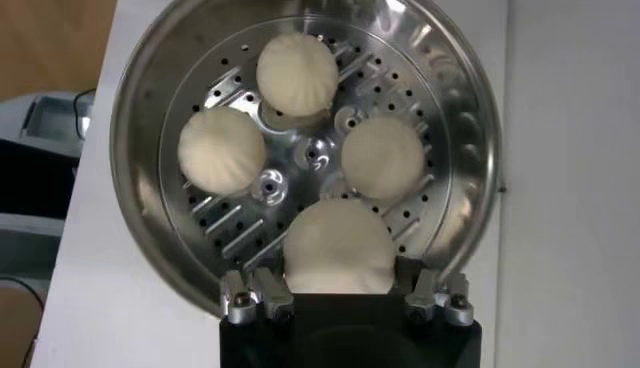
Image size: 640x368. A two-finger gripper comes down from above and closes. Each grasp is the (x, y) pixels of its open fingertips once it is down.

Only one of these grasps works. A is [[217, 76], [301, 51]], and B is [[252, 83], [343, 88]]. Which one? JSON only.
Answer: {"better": "B", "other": "finger_hits_object"}

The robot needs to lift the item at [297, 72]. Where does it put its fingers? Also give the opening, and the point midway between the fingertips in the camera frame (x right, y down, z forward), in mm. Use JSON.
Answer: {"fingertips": [[250, 79], [345, 79]], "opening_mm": 90, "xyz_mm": [-24, -101, 312]}

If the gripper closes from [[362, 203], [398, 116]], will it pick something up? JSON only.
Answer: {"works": true}

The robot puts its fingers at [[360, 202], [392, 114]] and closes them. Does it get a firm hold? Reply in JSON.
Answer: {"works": true}

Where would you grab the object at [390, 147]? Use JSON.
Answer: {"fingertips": [[350, 122], [411, 197]]}

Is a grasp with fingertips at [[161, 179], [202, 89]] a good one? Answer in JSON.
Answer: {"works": false, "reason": "slips"}

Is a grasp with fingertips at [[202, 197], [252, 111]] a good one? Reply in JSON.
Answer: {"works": true}

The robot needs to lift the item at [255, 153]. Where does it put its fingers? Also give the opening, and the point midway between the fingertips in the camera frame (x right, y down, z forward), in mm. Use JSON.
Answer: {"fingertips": [[204, 197], [240, 106]], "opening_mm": 88, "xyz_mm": [-90, -30, 292]}

